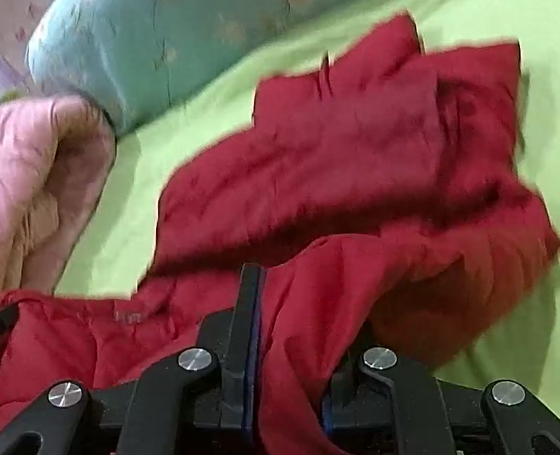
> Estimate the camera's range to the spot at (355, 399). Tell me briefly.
Estimated at 0.080 metres.
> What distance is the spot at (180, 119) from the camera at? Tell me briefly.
That's 0.801 metres.
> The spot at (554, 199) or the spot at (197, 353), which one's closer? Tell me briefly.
Pretty sure it's the spot at (197, 353).
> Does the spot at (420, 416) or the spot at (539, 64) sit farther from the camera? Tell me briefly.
The spot at (539, 64) is deeper.
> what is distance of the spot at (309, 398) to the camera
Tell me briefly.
That's 0.083 metres.
